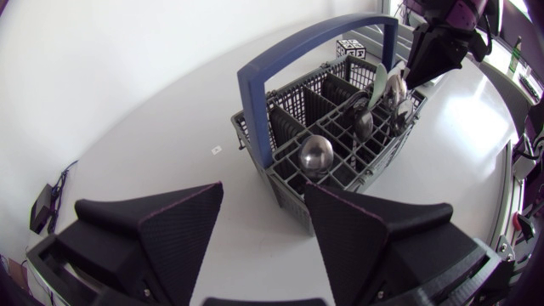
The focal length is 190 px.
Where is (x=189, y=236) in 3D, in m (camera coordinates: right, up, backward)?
(-0.032, -0.042, -0.071)

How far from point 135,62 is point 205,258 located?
57.4 cm

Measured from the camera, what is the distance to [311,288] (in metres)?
0.182

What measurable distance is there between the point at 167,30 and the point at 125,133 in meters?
0.341

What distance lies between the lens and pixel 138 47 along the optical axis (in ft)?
1.484

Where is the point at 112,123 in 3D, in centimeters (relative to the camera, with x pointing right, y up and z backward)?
(-52.7, 5.3, -51.8)

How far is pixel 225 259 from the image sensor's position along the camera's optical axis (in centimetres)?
22.6

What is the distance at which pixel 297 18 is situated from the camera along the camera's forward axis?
726 millimetres

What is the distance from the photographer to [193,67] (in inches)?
23.90

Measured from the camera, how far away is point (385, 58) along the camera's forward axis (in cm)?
20.5

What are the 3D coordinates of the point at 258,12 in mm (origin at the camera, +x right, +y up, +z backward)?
(-20, 479, -617)

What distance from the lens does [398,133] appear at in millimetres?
160

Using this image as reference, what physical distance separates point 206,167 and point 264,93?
0.814 feet

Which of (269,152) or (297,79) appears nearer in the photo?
(269,152)

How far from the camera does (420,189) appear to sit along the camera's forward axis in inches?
8.74

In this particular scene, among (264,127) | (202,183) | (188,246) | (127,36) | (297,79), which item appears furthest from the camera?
(127,36)

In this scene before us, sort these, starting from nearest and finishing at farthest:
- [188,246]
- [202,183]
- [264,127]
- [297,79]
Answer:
[188,246] → [264,127] → [297,79] → [202,183]

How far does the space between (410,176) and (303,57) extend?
16.50 inches

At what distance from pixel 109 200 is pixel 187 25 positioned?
552 millimetres

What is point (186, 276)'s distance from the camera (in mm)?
64

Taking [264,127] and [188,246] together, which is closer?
[188,246]

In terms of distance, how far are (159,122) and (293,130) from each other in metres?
0.389

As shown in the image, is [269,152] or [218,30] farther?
[218,30]
